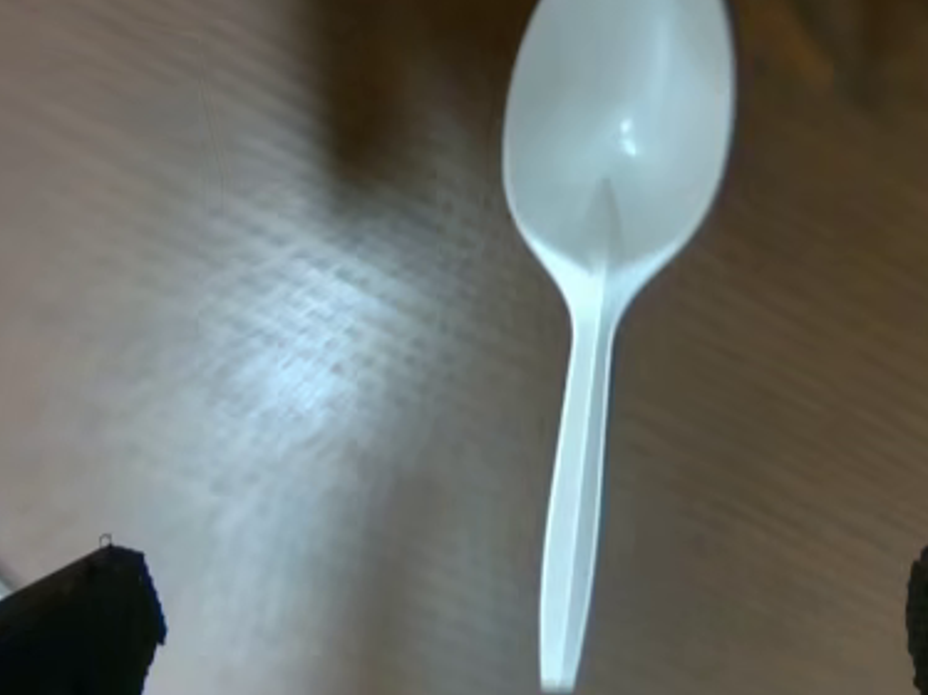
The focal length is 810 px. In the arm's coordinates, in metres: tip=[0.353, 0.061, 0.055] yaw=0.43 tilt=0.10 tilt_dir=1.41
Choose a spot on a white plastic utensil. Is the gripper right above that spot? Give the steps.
White plastic utensil: pixel (624, 88)
Going straight down, the gripper lands at: (497, 348)
Error right in the image ≈ 0.021 m
Error up in the image ≈ 0.052 m
Image right, in the arm's axes = (cos(yaw), sin(yaw)) = (cos(0.43), sin(0.43)) = (0.909, 0.417)
Image up, in the arm's axes = (-sin(yaw), cos(yaw)) = (-0.417, 0.909)
Move = error right · image right + error up · image up = 0.021 · (0.909, 0.417) + 0.052 · (-0.417, 0.909) = (-0.003, 0.056) m
Target = tip + move = (0.353, 0.061) + (-0.003, 0.056) = (0.350, 0.117) m
Length of the move = √((-0.003)² + 0.056²) = 0.056 m
Lined up (within 0.02 m)? 0.056 ≥ 0.02, so no
